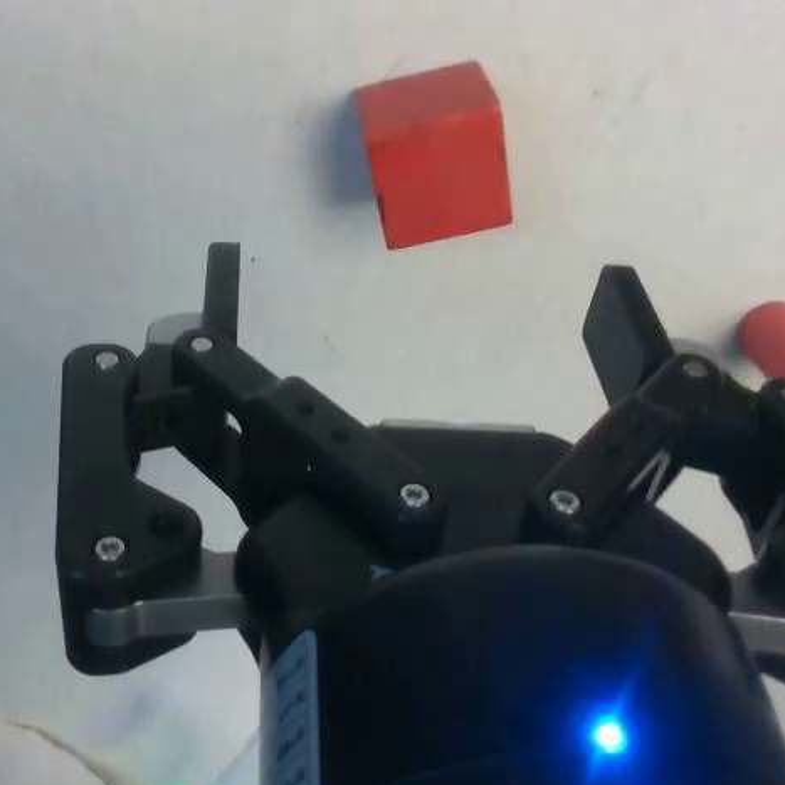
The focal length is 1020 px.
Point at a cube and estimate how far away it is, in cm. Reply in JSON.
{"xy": [431, 153], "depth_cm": 37.1}
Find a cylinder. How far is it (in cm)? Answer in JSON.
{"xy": [780, 343], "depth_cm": 45.4}
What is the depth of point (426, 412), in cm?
50.1
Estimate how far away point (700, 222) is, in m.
0.45
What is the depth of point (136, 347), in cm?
47.7
